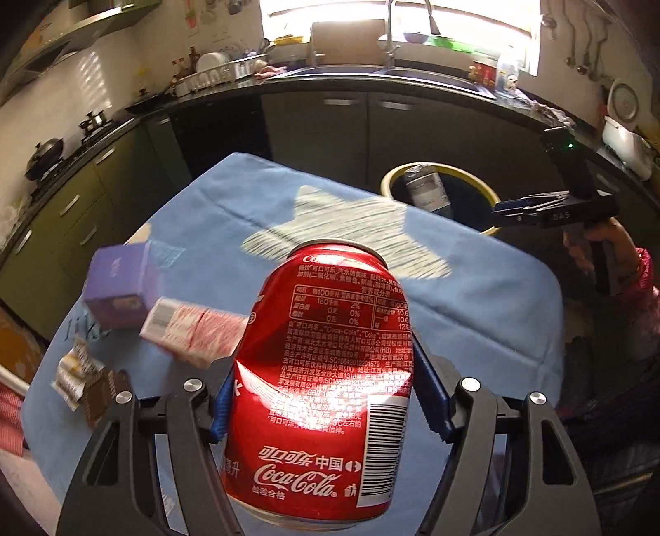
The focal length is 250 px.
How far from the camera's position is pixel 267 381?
80 mm

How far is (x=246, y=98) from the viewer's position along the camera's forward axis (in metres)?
0.77

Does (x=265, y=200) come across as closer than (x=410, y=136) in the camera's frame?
Yes

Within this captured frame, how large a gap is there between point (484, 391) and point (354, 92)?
2.733ft

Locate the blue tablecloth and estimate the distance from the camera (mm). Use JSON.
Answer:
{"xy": [474, 297], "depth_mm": 228}

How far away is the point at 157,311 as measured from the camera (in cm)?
17.7

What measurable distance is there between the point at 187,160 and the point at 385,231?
1322mm

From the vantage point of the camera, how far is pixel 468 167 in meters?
0.69

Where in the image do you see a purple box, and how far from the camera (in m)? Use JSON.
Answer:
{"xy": [120, 289], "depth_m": 0.188}

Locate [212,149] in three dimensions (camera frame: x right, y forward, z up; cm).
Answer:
(-56.1, 103.6, 59.3)

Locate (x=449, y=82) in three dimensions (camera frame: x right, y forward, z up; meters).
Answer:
(0.481, 0.702, 0.748)

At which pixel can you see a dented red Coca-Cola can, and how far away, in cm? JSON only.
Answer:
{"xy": [322, 371], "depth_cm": 8.3}

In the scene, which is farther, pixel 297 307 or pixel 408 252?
pixel 408 252

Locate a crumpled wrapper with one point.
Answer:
(70, 375)

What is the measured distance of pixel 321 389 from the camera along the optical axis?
0.08 metres

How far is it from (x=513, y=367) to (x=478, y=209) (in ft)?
1.23

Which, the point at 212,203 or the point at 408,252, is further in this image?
the point at 212,203

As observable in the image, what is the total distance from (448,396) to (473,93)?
0.85 m

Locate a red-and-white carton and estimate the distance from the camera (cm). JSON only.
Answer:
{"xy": [194, 330], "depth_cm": 16.7}

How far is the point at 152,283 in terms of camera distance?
0.772 ft

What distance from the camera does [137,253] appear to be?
22.1 cm

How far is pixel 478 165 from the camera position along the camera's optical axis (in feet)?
2.17
